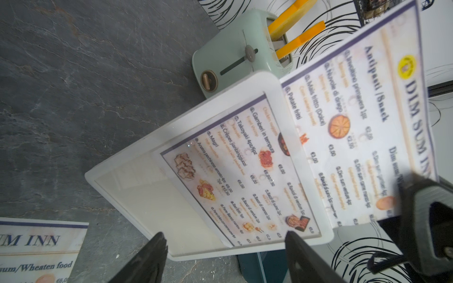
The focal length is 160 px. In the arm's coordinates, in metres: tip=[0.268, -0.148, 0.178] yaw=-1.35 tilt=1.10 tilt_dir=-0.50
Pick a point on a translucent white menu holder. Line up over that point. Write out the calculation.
Translucent white menu holder: pixel (137, 186)
Spot straight below the gripper: (122, 211)
Error right in the picture ≈ -0.007 m (measured parallel to the ground, though from here the point appears right of the landing spot)
Error up in the picture ≈ 0.026 m
Picture right, in the arm's axes = (cos(yaw), sin(yaw)) = (cos(-1.35), sin(-1.35)) = (0.219, -0.976)
Picture up, in the arm's axes = (-sin(yaw), cos(yaw)) = (0.976, 0.219)
Move = error right * picture right + error up * picture up = -0.007 * (0.219, -0.976) + 0.026 * (0.976, 0.219) = (0.024, 0.013) m
Goal = tip + move = (0.268, -0.148) + (0.024, 0.013) = (0.292, -0.135) m
Distance to move = sqrt(0.024^2 + 0.013^2) = 0.027 m
Lined up already (within 0.02 m)? 0.027 >= 0.02, so no
